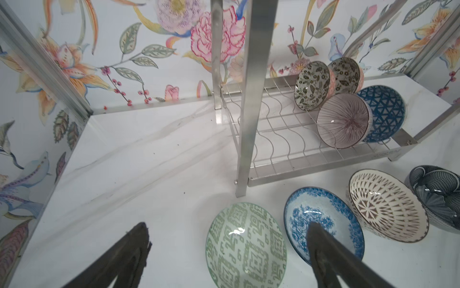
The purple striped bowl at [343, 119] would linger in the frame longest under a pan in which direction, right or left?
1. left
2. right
2
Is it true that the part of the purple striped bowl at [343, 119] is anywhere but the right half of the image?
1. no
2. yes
1
